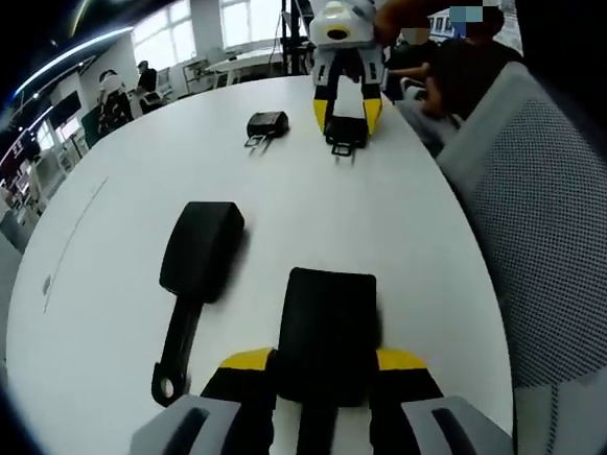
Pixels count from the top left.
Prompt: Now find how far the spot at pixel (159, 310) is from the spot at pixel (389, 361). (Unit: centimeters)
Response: 16.4

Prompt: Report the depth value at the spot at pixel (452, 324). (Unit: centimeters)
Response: 11.4

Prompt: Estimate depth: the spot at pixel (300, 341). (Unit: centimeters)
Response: 9.8

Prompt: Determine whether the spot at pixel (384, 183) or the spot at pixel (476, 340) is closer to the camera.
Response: spot at pixel (476, 340)

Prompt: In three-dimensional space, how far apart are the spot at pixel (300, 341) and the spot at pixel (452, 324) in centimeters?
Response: 10.4

